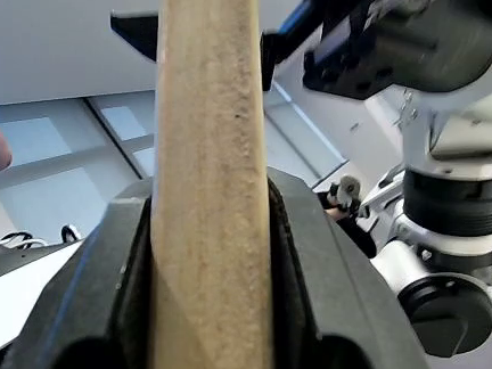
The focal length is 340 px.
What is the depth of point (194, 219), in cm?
6.6
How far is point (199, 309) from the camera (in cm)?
6.3
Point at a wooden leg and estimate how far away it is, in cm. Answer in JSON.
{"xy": [211, 359], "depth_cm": 6.1}
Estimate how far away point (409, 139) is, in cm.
22.9
